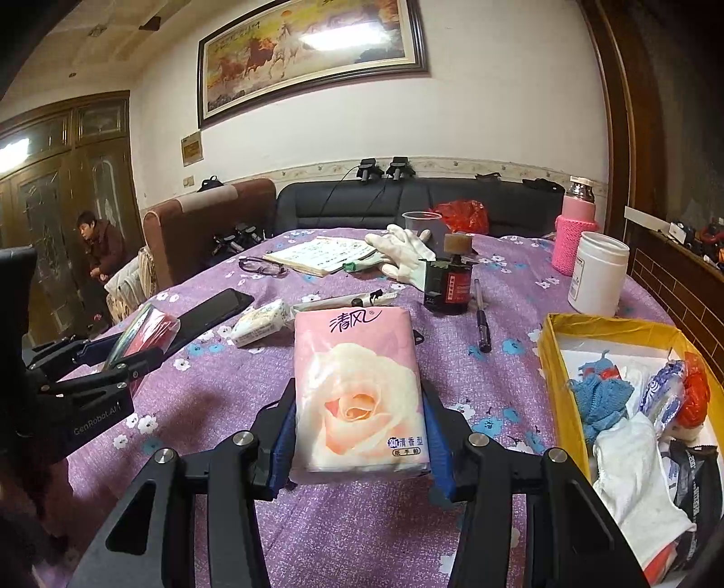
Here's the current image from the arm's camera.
**Is the spot at column 159, row 126 more remote from the camera than the spot at column 310, row 76? Answer in JSON.**
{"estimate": true}

**What's the distance from my viewpoint to the spot at column 345, row 114 in feet? Answer in JSON.**
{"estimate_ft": 4.9}

**How much distance separates the camera from the spot at column 299, row 249 in feet? Answer in JSON.**
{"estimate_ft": 2.0}

**Depth of the spot at column 322, row 128 from the viewer in feet? Answer in JSON.**
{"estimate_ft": 5.1}

**How far is the spot at column 322, row 128 located from the spot at column 345, row 114 in feet? Answer in JSON.**
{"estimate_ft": 0.6}

